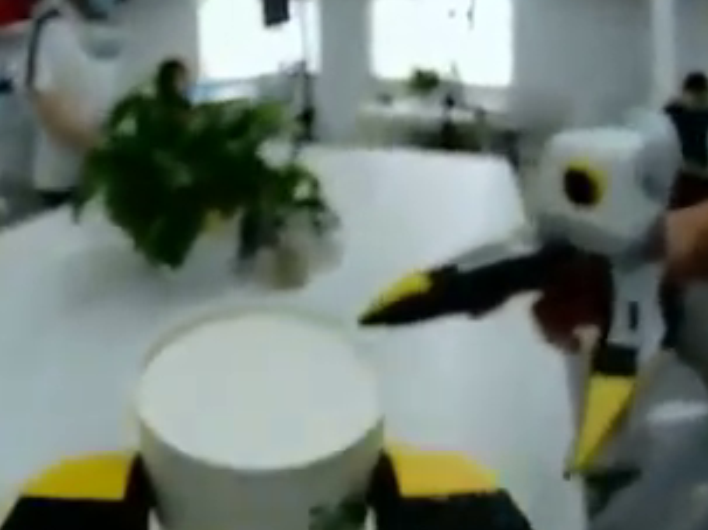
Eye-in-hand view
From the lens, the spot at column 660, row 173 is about 0.234 metres away.
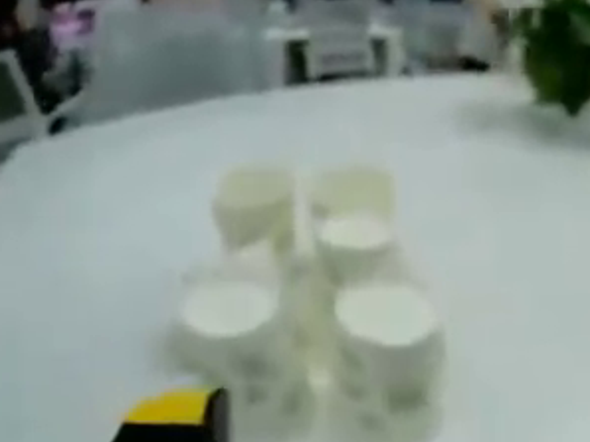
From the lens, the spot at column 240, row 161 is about 0.613 metres away.
